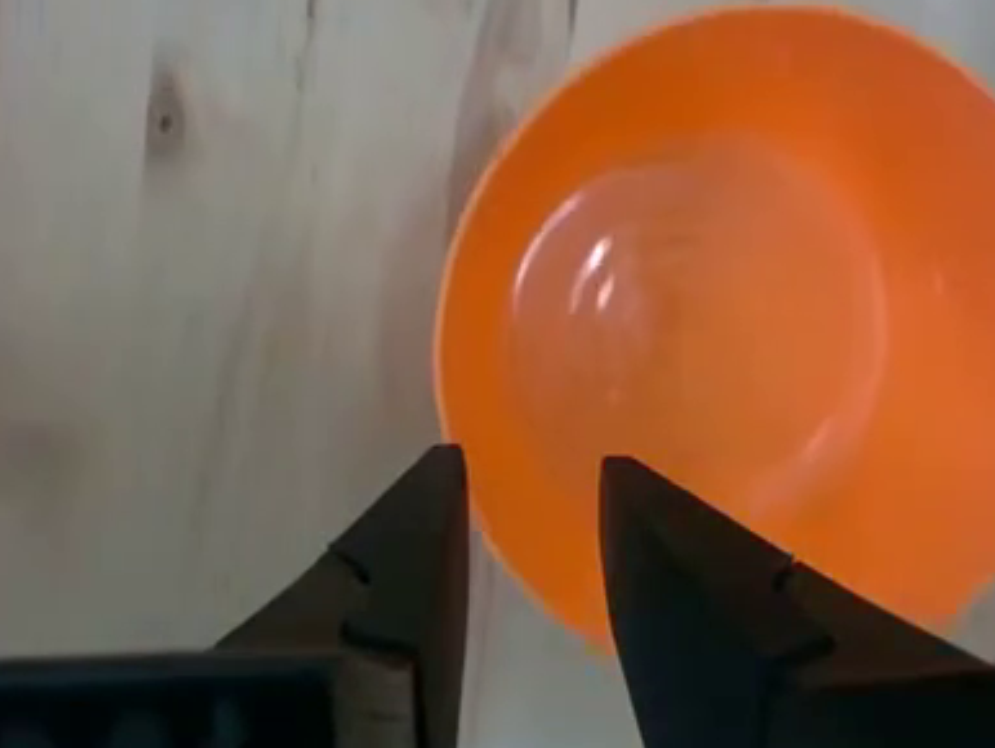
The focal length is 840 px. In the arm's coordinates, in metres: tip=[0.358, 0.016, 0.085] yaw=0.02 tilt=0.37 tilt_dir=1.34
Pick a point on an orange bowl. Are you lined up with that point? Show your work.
Orange bowl: at (761, 300)
Where the gripper would land: (489, 437)
Offset right in the picture ≈ 0.063 m
Offset up in the picture ≈ 0.029 m
Picture right, in the arm's axes = (cos(yaw), sin(yaw)) = (cos(0.02), sin(0.02)) = (1.000, 0.020)
Picture up, in the arm's axes = (-sin(yaw), cos(yaw)) = (-0.020, 1.000)
Move = offset right · picture right + offset up · picture up = 0.063 · (1.000, 0.020) + 0.029 · (-0.020, 1.000) = (0.062, 0.030) m
Target = tip + move = (0.358, 0.016) + (0.062, 0.030) = (0.420, 0.046) m
Distance to move = √(0.062² + 0.030²) = 0.069 m
Lined up (within 0.02 m)? 0.069 ≥ 0.02, so no
